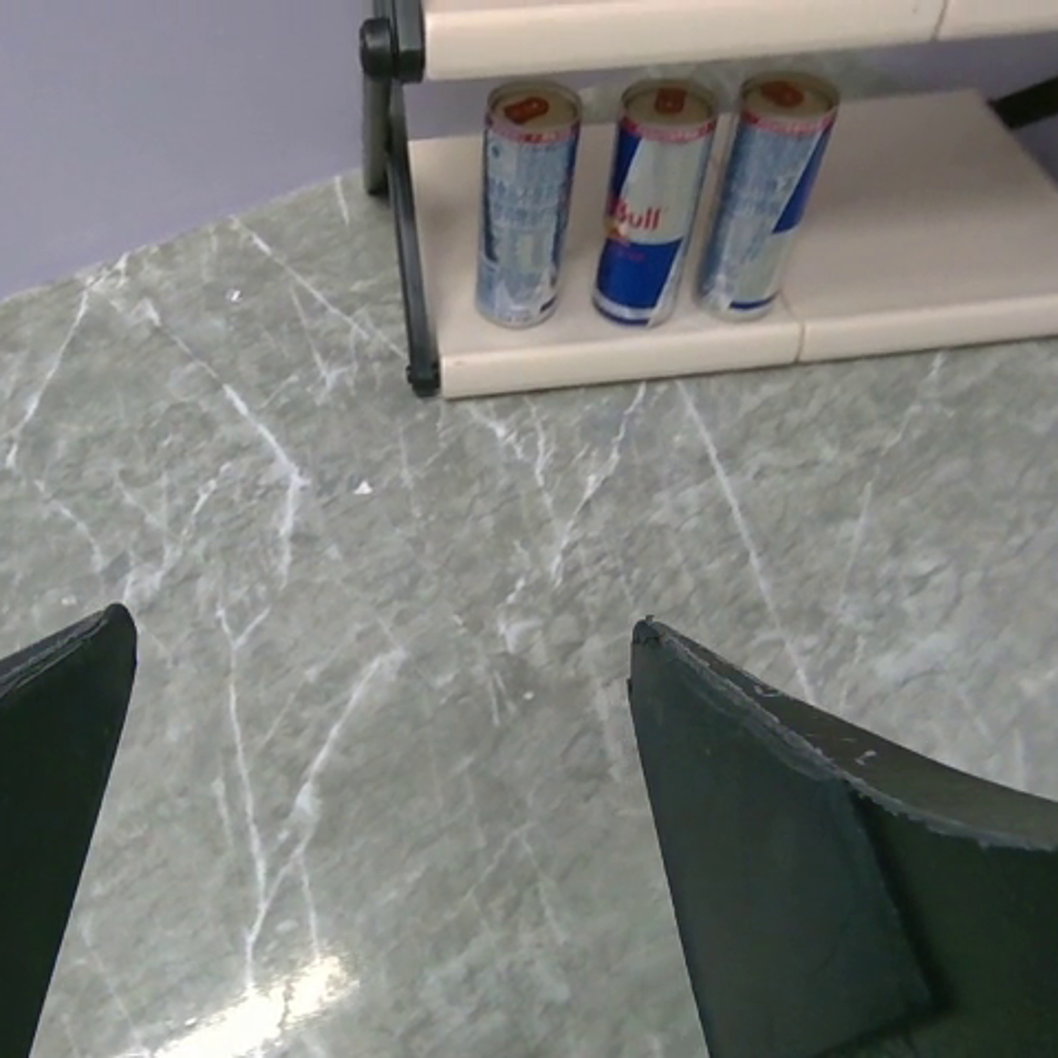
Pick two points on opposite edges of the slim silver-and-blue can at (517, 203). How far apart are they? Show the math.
Actual size: about 4.7 cm
Edges: (483, 201), (567, 207)
Size in pixels = sqrt((567 - 483)^2 + (207 - 201)^2) = 84 px
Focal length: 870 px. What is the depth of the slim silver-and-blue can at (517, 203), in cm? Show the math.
Depth = focal length * actual size / size in pixels = 870 * 4.7 / 84 = 48.7 cm
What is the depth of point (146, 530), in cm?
50.3
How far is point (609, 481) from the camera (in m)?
0.510
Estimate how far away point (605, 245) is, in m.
0.512
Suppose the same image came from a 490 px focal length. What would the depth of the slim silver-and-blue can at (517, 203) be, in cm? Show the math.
Depth = focal length * actual size / size in pixels = 490 * 4.7 / 84 = 27.4 cm
